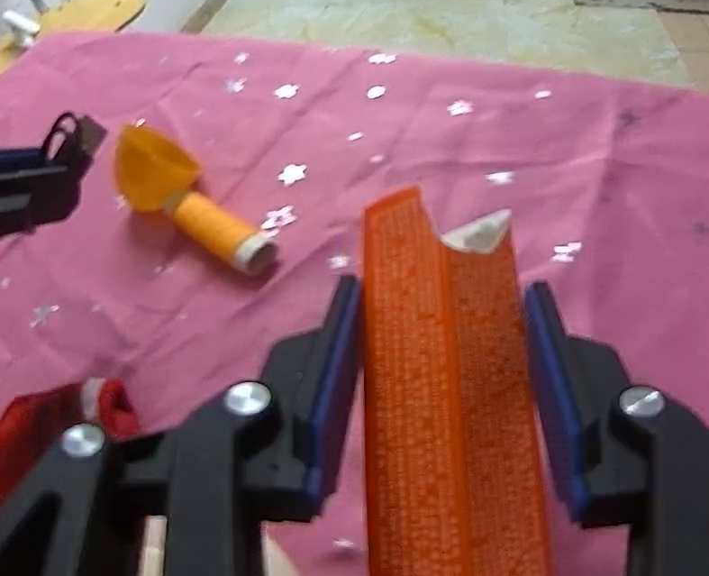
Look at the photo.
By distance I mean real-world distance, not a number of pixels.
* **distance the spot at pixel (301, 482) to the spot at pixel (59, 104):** 0.344 m
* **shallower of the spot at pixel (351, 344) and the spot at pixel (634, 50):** the spot at pixel (351, 344)
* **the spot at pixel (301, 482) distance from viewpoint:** 0.076 m
